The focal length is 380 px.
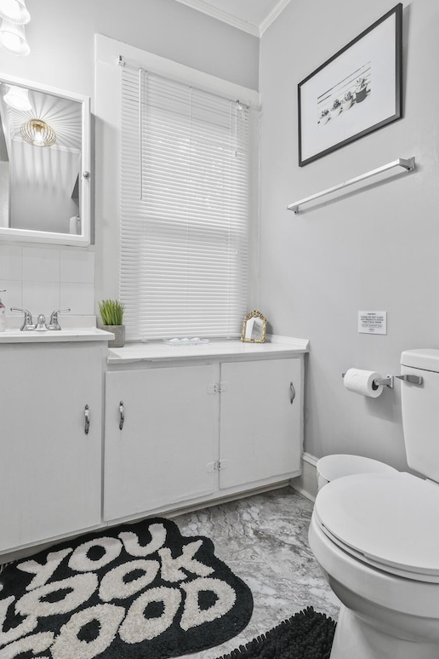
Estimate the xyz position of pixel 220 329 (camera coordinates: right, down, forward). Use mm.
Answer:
(6, -7, 2425)

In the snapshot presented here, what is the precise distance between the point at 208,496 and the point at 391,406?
0.92m

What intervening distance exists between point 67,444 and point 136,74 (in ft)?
6.42

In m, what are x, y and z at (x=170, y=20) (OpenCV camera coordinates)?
(-0.29, -1.83, 2.18)

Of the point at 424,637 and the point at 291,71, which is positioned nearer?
the point at 424,637

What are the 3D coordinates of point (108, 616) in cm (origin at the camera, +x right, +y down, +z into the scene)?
(-35, 89, 125)

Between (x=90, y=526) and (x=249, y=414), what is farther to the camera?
(x=249, y=414)

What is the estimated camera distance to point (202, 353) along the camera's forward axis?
1.78 metres

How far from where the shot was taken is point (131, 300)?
213 cm

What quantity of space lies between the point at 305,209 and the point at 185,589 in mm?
1801

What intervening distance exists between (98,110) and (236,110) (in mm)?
893

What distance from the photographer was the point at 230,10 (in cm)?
228

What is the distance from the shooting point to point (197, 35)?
226cm

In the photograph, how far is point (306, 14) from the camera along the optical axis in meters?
2.02

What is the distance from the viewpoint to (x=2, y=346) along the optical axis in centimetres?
139

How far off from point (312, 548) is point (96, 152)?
78.7 inches

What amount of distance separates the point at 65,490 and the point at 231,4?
2.79 meters

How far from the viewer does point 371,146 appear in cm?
167

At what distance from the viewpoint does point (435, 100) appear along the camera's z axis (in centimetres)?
140

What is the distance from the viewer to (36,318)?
1.89m

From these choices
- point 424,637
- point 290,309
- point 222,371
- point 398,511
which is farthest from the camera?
point 290,309

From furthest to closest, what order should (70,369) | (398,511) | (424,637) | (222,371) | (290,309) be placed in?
(290,309) > (222,371) > (70,369) > (398,511) > (424,637)

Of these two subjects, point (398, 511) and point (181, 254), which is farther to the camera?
point (181, 254)
